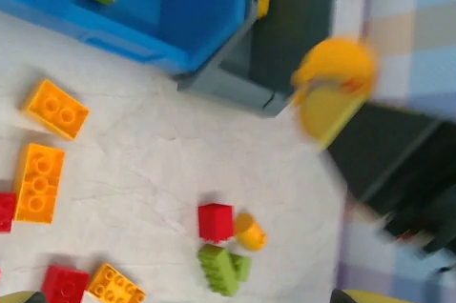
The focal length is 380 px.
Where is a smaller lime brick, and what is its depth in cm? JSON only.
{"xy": [215, 258], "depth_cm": 44.2}
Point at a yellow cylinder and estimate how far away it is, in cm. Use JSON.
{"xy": [251, 234], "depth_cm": 48.8}
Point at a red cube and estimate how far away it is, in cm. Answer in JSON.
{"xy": [215, 215], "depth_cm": 43.9}
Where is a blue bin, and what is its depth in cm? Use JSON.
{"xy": [178, 6], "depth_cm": 38.0}
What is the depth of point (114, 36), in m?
0.311
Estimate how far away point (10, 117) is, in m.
0.309
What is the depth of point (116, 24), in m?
0.309
